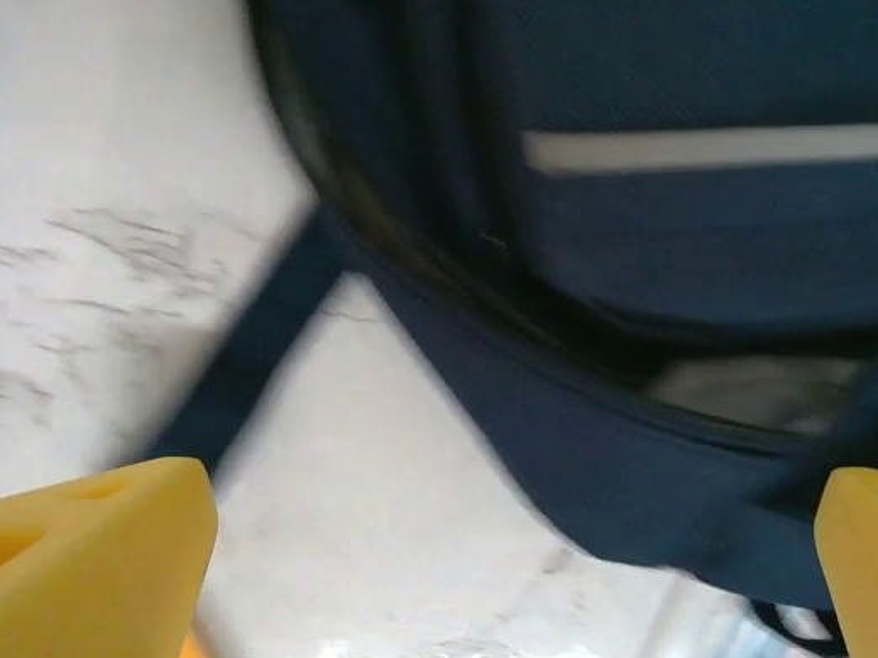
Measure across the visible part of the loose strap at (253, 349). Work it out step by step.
Actual span ≈ 1.9 cm
Edges: (228, 332), (278, 367)
Apparent span = √((278 - 228)² + (367 - 332)²) = 61 px
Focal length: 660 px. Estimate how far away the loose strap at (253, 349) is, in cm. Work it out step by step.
Depth = focal length × actual span / apparent span = 660 × 1.9 / 61 = 20.6 cm
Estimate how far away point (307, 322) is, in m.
0.215
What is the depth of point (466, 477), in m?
0.237
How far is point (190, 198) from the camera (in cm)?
20.4
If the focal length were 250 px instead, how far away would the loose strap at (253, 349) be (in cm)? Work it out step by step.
Depth = focal length × actual span / apparent span = 250 × 1.9 / 61 = 7.8 cm
